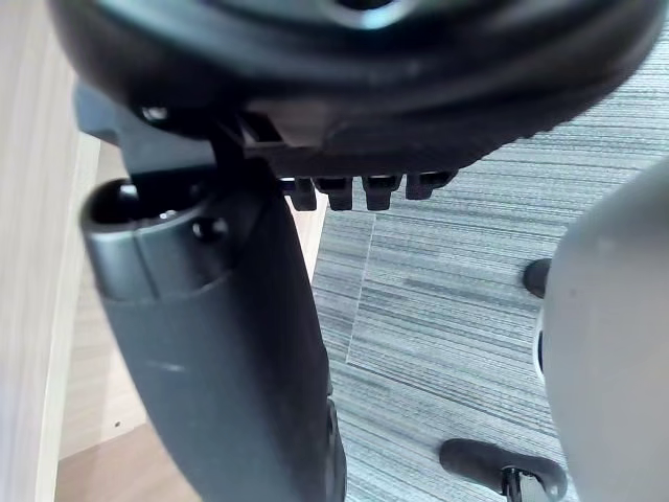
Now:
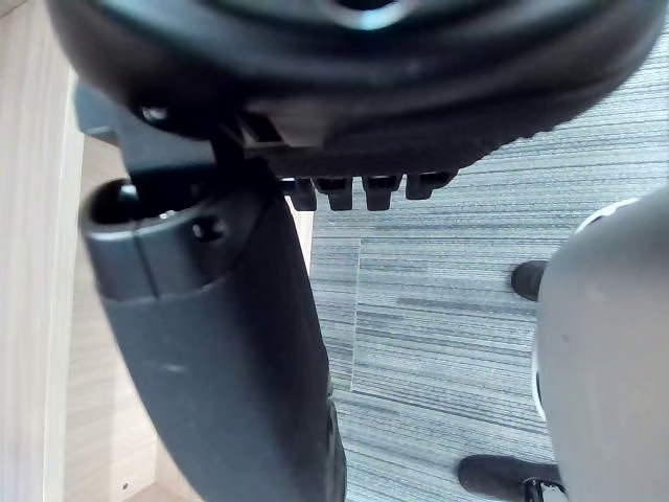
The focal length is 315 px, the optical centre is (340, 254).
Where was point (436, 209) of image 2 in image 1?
[458, 194]
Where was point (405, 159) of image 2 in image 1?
on the gripper
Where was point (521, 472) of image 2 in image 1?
[501, 459]
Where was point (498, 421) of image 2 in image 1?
[486, 410]
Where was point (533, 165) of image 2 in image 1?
[566, 161]
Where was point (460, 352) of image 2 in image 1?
[459, 340]
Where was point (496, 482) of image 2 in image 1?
[475, 466]
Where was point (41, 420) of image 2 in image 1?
[46, 349]
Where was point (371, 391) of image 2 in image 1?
[365, 365]
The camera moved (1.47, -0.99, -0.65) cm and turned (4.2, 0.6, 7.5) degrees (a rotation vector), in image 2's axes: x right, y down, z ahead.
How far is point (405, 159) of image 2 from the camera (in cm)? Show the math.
In image 1: it moves with the camera, so can't triangulate
Depth ≈ 7.1 cm
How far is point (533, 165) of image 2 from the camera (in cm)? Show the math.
In image 1: (566, 161)
Lens distortion: small
Corrected for the turn = (566, 161) rotated by (-4.2, -0.6, -7.5) degrees = (544, 159)
Shift in x = 544 - 533 = 11 px
Pixels from centre = 544 - 340 = 204 px
Depth = (focal length × move right - pixels from centre × move ahead) / shift = (315 × 1.47 - 204 × (-0.65)) / 11 = (463.05 - (-132.6)) / 11 = 595.65 / 11 = 54.1 cm
